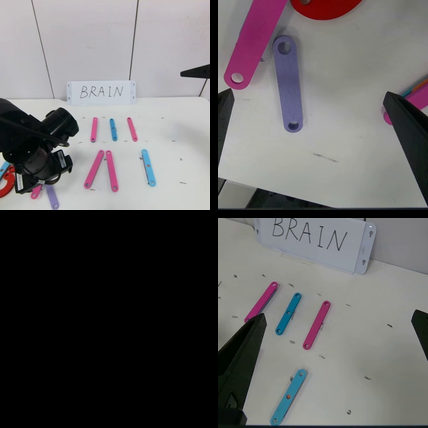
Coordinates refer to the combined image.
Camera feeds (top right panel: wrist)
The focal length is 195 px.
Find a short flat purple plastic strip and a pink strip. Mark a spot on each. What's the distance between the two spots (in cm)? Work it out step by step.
Short flat purple plastic strip: pixel (288, 84), depth ≈ 16.1 cm
Pink strip: pixel (254, 42), depth ≈ 13.7 cm
Difference across the image ≈ 3.6 cm
Depth difference = 16.1 - 13.7 = 2.4 cm
Distance = √(difference across the image² + depth difference²) = √(3.6² + 2.4²) = 4.3 cm
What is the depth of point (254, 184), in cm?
22.6
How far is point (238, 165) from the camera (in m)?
0.210
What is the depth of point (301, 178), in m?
0.226
